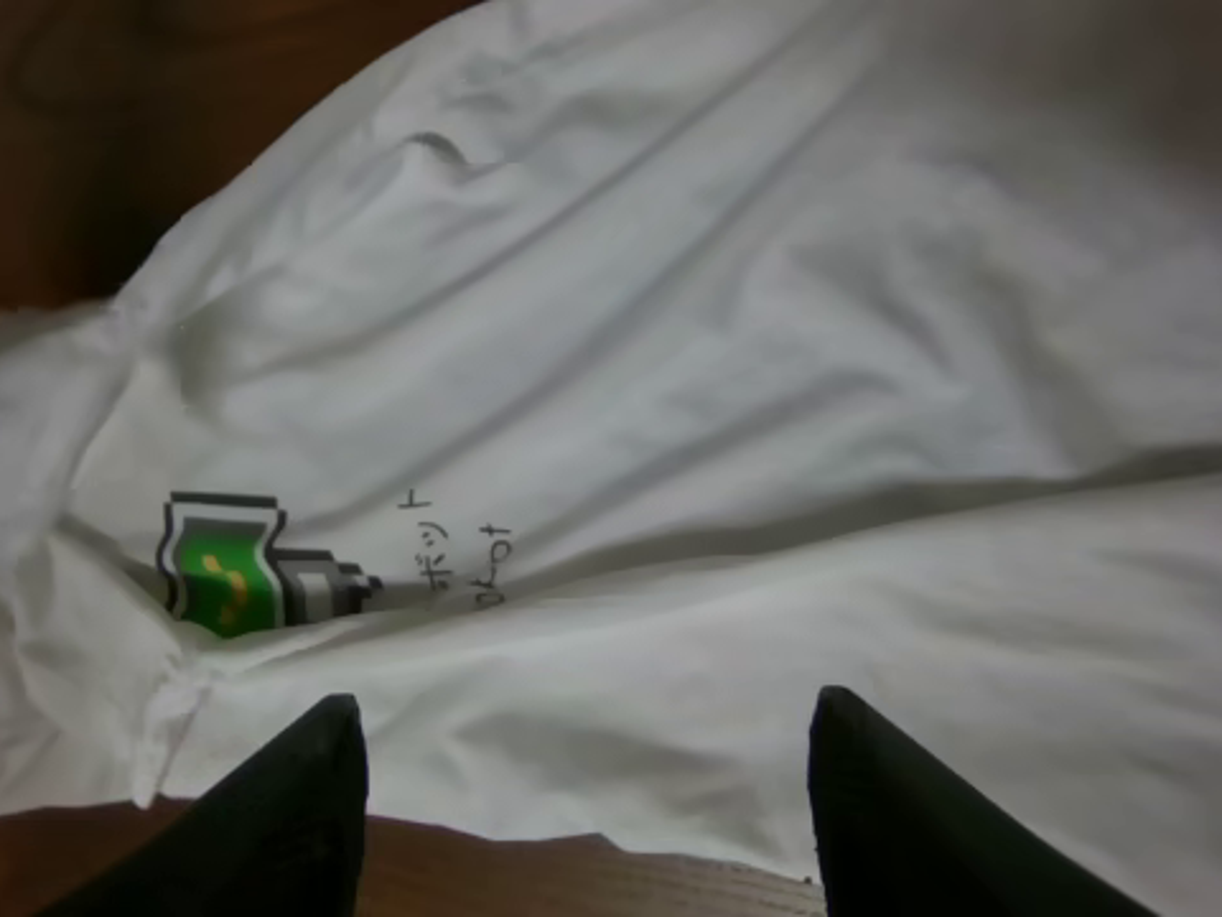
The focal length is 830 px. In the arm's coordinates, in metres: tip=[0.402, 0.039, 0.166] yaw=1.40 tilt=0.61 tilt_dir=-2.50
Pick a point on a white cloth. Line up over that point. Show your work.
White cloth: at (838, 309)
Going straight down, the gripper lands at: (839, 562)
Gap right in the image ≈ -0.002 m
Gap up in the image ≈ 0.075 m
Image right, in the arm's axes = (cos(yaw), sin(yaw)) = (cos(1.40), sin(1.40)) = (0.170, 0.985)
Image up, in the arm's axes = (-sin(yaw), cos(yaw)) = (-0.985, 0.170)
Move = gap right × image right + gap up × image up = -0.002 × (0.170, 0.985) + 0.075 × (-0.985, 0.170) = (-0.074, 0.011) m
Goal = tip + move = (0.402, 0.039) + (-0.074, 0.011) = (0.328, 0.050) m
Length of the move = √((-0.074)² + 0.011²) = 0.075 m
Lined up already (within 0.02 m)? 0.075 ≥ 0.02, so no
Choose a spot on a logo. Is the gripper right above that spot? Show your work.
Logo: at (250, 587)
Going straight down, the gripper lands at: (839, 562)
Gap right in the image ≈ -0.250 m
Gap up in the image ≈ -0.030 m
Image right, in the arm's axes = (cos(yaw), sin(yaw)) = (cos(1.40), sin(1.40)) = (0.170, 0.985)
Image up, in the arm's axes = (-sin(yaw), cos(yaw)) = (-0.985, 0.170)
Move = gap right × image right + gap up × image up = -0.250 × (0.170, 0.985) + (-0.030) × (-0.985, 0.170) = (-0.013, -0.251) m
Goal = tip + move = (0.402, 0.039) + (-0.013, -0.251) = (0.389, -0.212) m
Length of the move = √((-0.013)² + (-0.251)²) = 0.251 m
Lined up (within 0.02 m)? 0.251 ≥ 0.02, so no
